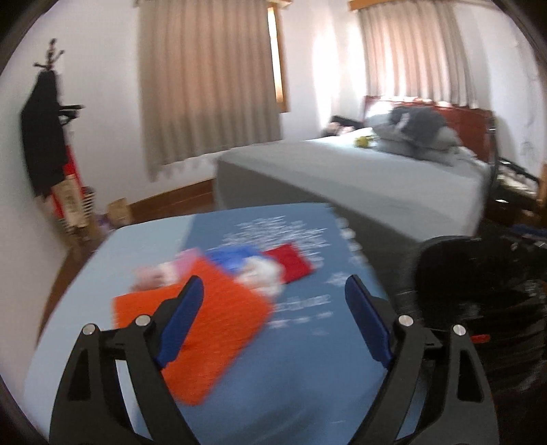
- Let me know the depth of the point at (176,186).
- about 200.3 centimetres
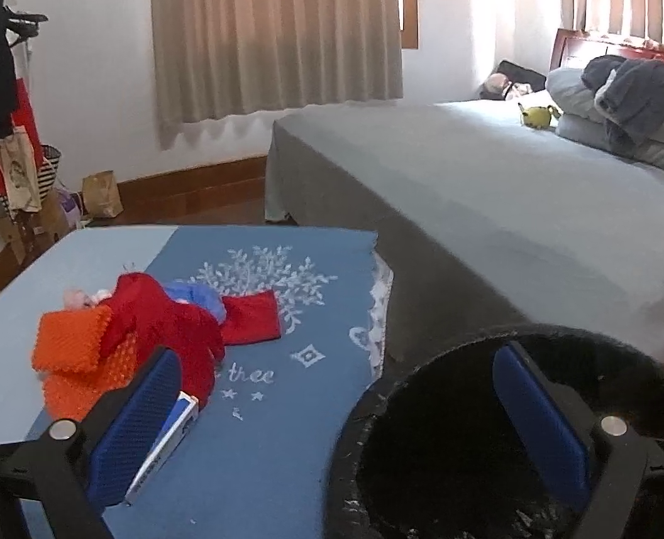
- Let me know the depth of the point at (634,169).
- about 96.7 centimetres
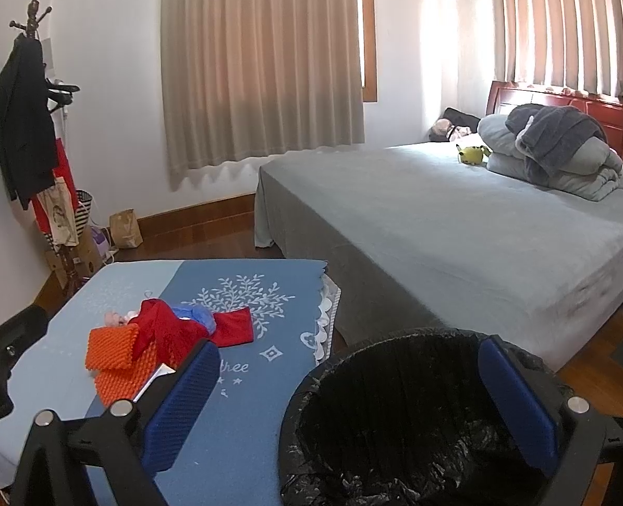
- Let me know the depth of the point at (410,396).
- about 41.0 centimetres
